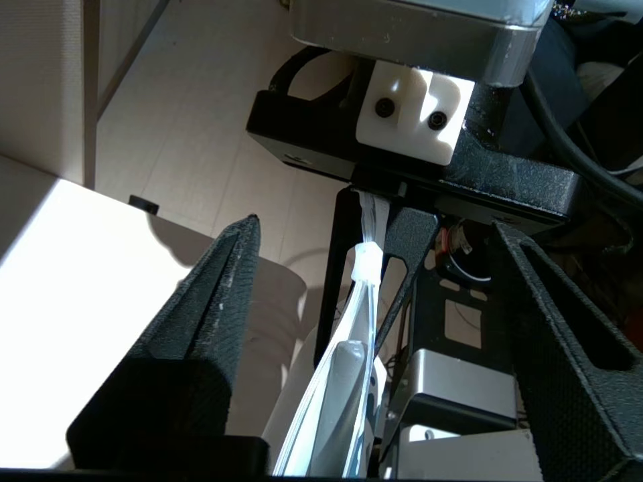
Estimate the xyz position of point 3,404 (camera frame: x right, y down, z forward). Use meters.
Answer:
(-0.179, 0.093, 0.251)

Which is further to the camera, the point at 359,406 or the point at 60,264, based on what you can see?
the point at 60,264

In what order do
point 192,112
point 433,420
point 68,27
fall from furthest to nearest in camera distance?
point 192,112 > point 433,420 > point 68,27

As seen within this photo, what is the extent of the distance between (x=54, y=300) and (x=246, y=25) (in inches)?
60.96

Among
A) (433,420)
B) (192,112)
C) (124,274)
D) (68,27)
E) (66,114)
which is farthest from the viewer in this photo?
(192,112)

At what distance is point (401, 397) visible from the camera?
50.6 cm

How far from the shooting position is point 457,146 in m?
0.13

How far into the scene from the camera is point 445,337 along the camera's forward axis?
52.0 centimetres

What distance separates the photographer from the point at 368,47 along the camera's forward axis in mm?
74

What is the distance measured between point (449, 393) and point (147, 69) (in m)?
1.26

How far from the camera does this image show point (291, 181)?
54.68 inches

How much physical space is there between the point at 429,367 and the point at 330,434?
1.330 ft

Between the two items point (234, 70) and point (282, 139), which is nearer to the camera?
point (282, 139)

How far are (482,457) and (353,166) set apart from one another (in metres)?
0.30

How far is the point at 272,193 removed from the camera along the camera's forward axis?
52.52 inches

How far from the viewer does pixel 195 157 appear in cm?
126.0

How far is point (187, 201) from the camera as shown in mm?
1192

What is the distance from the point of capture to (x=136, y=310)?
0.30 metres

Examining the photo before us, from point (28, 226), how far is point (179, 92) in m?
1.15

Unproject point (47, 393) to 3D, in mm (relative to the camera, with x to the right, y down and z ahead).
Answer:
(-161, 90, 262)

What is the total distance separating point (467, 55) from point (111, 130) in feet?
4.18

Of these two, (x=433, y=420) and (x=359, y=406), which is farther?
(x=433, y=420)

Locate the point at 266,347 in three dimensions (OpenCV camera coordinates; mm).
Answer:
(-40, 79, 327)
